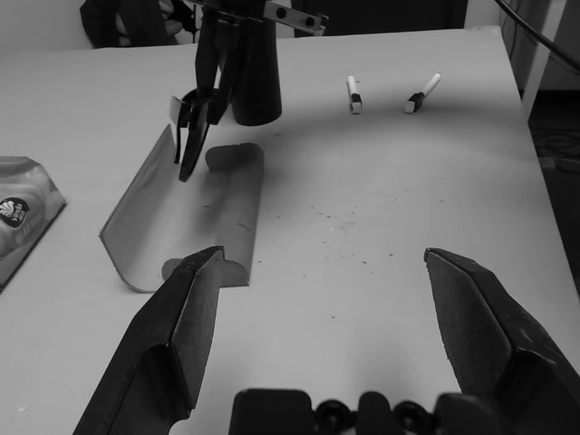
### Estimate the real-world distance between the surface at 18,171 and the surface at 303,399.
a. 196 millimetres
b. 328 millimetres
b.

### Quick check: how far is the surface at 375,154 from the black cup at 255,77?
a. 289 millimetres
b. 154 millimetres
b.

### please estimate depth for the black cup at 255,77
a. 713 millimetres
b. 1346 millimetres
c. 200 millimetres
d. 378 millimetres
d.

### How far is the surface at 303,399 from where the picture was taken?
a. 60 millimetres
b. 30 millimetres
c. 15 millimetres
a.

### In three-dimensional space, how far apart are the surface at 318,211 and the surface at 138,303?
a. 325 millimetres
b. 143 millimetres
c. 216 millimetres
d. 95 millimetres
b.

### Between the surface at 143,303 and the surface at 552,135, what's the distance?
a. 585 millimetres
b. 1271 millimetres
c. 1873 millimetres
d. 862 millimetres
c.

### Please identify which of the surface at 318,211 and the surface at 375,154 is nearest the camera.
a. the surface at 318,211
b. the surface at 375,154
a.

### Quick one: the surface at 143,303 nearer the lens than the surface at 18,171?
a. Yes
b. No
a.

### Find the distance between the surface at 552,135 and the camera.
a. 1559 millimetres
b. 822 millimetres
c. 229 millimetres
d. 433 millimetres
a.

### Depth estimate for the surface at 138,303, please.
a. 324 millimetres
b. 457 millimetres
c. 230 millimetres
c.

